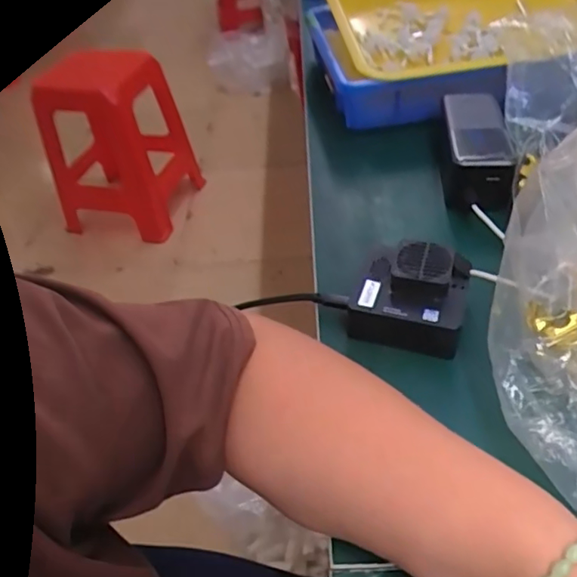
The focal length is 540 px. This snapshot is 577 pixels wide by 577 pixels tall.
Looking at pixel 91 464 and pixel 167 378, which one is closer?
pixel 91 464

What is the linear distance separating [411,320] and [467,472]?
141 mm

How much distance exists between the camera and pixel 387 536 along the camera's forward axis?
0.245 m

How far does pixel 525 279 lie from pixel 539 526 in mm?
193

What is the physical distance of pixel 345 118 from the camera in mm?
613

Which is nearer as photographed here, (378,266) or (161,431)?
(161,431)

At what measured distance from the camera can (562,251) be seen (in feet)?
1.144

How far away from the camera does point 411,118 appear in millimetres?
597

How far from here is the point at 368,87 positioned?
0.558 m

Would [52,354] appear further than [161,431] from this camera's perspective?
No

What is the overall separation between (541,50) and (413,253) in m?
0.292

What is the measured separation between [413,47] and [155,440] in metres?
0.537

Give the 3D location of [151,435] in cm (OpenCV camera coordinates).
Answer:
(-6.5, 7.0, 25.6)

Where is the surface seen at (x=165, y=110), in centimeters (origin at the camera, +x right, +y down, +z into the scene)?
(-38.1, -54.9, 166.1)

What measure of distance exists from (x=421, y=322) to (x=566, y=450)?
0.115 meters

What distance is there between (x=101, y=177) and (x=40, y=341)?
177.8 centimetres

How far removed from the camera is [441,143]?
55.7cm

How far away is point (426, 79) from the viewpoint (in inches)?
21.67

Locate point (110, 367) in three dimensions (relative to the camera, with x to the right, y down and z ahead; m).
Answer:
(-0.081, 0.036, 0.245)

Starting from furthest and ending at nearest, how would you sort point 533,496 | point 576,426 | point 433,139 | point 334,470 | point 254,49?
point 254,49
point 433,139
point 576,426
point 334,470
point 533,496

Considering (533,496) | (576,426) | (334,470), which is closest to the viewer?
(533,496)

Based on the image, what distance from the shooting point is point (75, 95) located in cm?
138.7

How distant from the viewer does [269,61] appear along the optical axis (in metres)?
2.122
